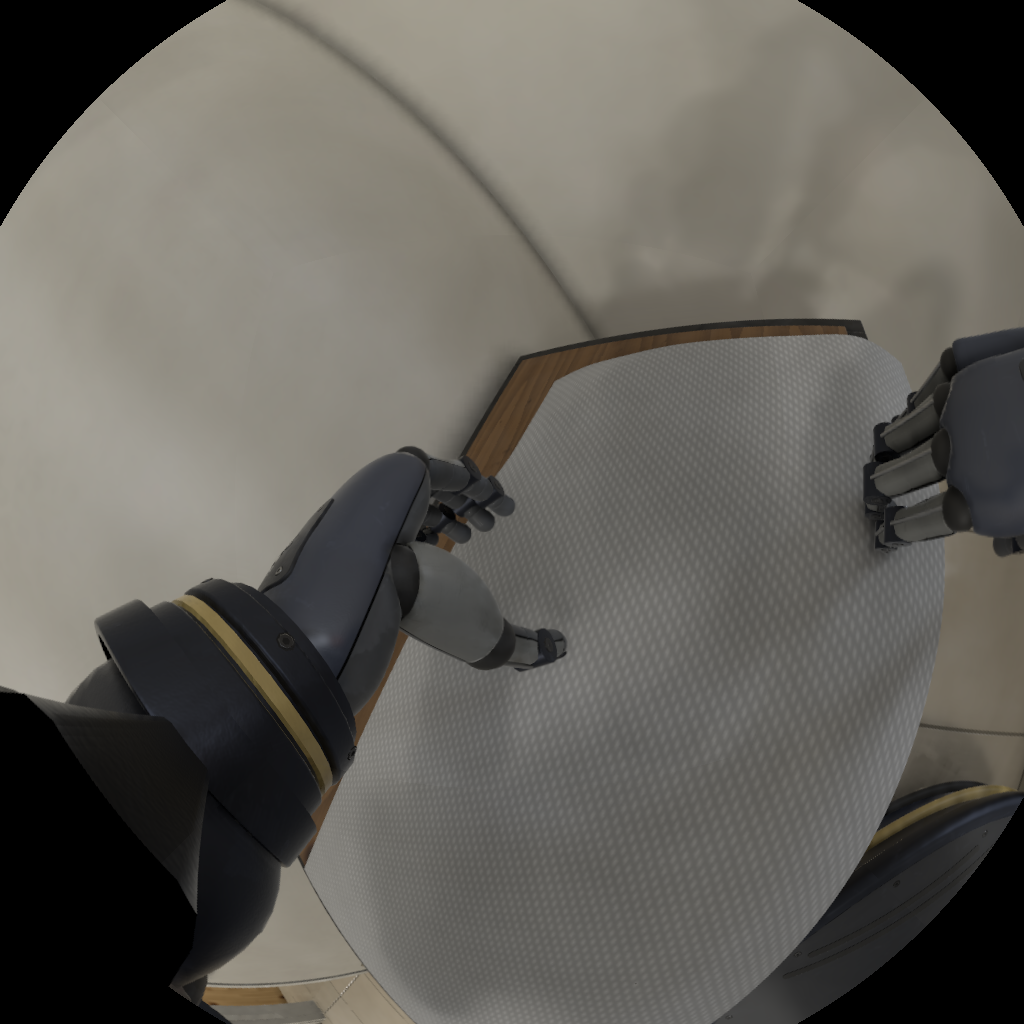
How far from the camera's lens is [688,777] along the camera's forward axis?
13.0 cm

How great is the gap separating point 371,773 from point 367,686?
28.1 cm

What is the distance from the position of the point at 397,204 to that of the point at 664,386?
1.327 ft

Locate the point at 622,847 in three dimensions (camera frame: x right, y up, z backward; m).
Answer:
(0.060, -0.183, -0.124)

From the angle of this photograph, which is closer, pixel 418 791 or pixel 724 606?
pixel 724 606

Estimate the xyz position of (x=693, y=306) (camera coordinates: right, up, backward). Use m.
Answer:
(0.301, 0.341, -0.463)

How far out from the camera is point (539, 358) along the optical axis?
43.8 centimetres

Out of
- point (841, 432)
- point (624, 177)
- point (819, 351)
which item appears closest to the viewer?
point (841, 432)

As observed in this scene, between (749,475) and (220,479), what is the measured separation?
1.422 ft

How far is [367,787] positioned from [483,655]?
272 mm

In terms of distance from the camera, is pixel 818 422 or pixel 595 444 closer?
pixel 818 422

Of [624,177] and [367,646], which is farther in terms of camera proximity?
[624,177]

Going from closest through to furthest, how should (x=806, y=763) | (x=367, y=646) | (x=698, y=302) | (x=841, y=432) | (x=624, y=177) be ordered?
(x=367, y=646) → (x=806, y=763) → (x=841, y=432) → (x=624, y=177) → (x=698, y=302)

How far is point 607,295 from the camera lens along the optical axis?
0.529 metres

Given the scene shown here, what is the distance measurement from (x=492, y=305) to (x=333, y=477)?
32.9 cm

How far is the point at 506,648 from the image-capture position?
0.119 metres

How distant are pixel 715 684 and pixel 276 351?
0.440 metres

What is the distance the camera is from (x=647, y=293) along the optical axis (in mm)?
487

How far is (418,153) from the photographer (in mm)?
309

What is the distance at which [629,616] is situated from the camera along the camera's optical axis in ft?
0.667

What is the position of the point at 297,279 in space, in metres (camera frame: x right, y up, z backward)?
(-0.225, 0.244, -0.266)

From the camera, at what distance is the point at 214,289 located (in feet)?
0.677

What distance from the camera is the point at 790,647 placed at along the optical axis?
130mm
